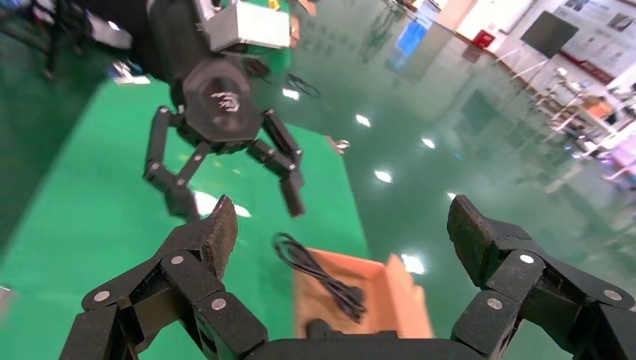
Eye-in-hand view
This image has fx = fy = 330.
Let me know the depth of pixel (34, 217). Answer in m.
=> 0.445
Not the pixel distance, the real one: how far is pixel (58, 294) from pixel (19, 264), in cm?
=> 6.3
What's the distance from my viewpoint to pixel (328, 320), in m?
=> 0.544
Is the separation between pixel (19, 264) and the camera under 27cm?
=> No.
